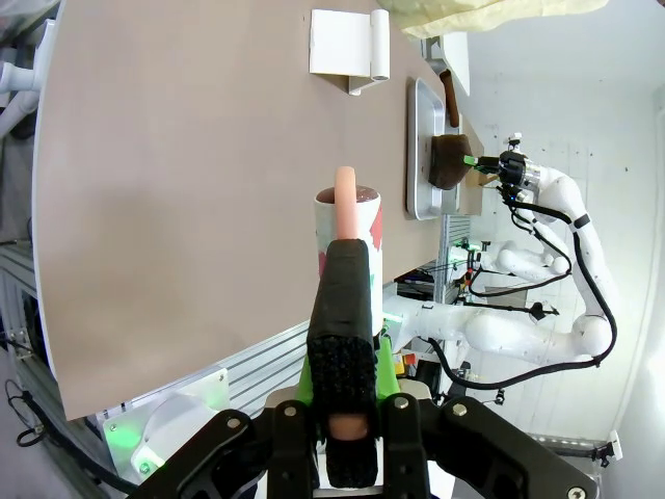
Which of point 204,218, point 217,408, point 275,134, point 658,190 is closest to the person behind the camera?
point 204,218

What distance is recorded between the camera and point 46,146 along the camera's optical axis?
0.642ft

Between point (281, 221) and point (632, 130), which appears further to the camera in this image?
point (632, 130)

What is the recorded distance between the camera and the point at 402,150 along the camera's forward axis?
836mm

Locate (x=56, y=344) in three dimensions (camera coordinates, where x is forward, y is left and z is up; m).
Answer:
(0.221, 0.211, -0.056)

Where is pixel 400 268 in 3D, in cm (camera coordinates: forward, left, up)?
(91.0, -14.9, 0.2)

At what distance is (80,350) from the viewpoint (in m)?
0.241

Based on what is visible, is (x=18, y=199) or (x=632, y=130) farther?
(x=632, y=130)

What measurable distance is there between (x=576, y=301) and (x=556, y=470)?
13.572ft

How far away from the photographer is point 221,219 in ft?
1.213

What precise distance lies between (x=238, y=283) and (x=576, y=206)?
0.819 metres

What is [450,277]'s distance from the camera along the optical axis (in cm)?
230.1

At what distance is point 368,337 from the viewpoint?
101 millimetres

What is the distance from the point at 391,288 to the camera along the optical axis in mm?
1226

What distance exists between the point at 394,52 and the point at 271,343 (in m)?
0.673

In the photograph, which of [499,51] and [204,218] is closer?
[204,218]

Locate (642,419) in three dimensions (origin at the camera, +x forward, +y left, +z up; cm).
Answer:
(300.1, -342.7, -169.6)

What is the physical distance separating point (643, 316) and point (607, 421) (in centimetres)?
147.6

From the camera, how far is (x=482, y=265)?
268.0 cm

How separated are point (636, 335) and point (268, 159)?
179.81 inches

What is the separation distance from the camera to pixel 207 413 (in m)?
0.519

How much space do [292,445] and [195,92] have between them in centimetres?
33.1

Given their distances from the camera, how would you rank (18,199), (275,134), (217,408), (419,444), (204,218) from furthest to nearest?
(18,199)
(217,408)
(275,134)
(204,218)
(419,444)
